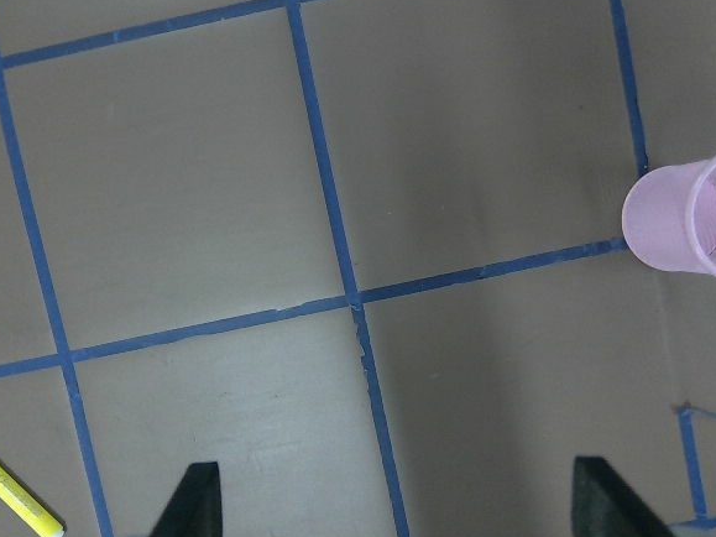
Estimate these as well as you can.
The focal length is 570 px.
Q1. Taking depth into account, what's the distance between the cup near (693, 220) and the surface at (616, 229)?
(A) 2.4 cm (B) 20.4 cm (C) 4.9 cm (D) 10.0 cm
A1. (D)

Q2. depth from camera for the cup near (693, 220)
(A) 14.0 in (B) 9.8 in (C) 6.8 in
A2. (A)

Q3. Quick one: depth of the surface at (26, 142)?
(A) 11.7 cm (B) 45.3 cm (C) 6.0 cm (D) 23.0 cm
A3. (B)

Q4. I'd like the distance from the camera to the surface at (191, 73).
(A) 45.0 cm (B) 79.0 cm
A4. (A)

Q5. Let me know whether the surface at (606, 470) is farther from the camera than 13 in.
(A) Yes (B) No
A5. (B)

